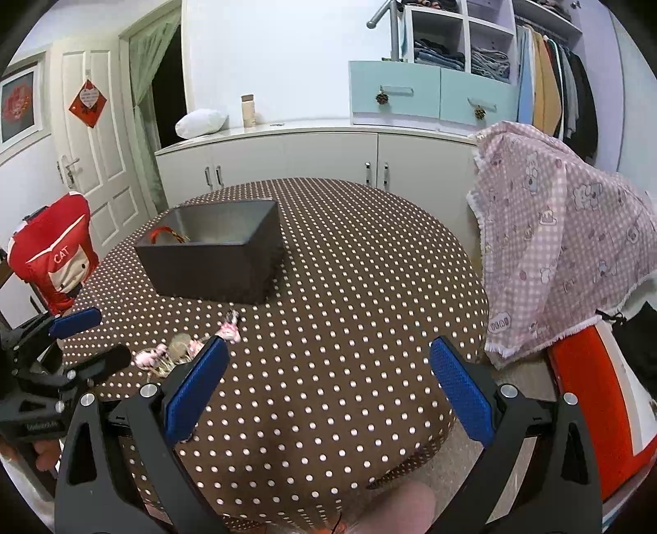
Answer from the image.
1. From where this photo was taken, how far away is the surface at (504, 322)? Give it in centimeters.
60.1
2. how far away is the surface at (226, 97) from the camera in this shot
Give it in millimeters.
1220
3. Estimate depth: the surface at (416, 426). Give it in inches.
5.3
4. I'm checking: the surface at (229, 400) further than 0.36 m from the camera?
No.
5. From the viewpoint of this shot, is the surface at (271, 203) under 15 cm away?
No.
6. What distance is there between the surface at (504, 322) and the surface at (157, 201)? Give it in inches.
107.2
